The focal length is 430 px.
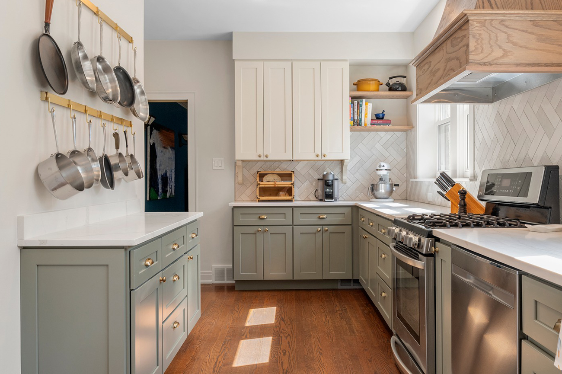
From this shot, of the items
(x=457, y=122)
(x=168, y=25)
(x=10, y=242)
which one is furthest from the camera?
(x=168, y=25)

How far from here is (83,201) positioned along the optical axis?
240 cm

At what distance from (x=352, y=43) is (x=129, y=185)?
2.74m

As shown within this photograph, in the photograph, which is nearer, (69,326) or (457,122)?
(69,326)

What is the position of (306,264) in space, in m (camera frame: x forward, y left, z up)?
(4.34, -0.26, -0.78)

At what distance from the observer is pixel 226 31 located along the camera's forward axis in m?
4.48

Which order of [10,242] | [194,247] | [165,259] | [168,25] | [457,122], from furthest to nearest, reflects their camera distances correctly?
[168,25] > [457,122] > [194,247] > [165,259] > [10,242]

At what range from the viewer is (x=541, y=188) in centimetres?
212

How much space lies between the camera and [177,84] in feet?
15.8

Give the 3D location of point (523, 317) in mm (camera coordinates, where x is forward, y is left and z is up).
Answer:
(1271, -730, -393)

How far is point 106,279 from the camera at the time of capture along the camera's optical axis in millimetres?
1863

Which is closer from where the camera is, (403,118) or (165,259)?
(165,259)

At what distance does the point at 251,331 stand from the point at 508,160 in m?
2.15

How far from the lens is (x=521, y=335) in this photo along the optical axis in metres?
1.29

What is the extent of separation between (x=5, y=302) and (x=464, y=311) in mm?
1801

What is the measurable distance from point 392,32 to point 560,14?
2690 millimetres

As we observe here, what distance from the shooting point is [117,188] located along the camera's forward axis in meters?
2.88

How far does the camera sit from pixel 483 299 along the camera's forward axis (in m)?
1.51

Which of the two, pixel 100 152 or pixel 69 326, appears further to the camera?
pixel 100 152

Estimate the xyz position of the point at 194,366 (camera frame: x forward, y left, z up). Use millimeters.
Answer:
(2670, 520, -1084)

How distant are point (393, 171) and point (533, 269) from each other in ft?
12.2

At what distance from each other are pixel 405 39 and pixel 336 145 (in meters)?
1.37

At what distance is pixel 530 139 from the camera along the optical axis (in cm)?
237
